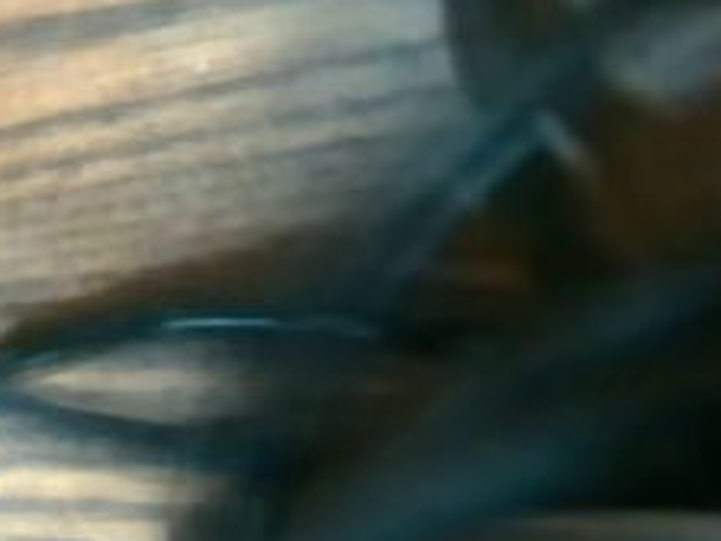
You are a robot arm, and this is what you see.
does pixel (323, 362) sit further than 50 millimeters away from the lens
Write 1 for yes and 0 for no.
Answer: 1
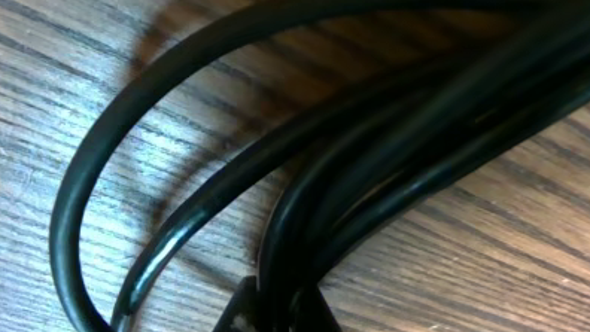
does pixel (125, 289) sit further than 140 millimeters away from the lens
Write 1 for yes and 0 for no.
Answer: 0
